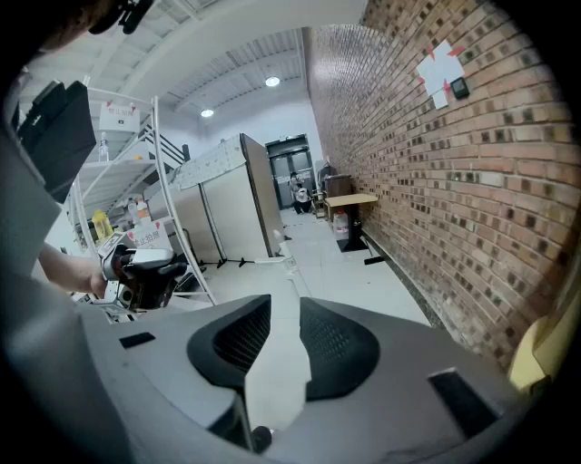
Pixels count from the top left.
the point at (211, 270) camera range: 206 centimeters.
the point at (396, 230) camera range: 114 centimeters.
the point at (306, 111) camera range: 478 centimeters.
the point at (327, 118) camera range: 292 centimeters.
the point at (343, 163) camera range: 262 centimeters.
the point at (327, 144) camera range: 384 centimeters.
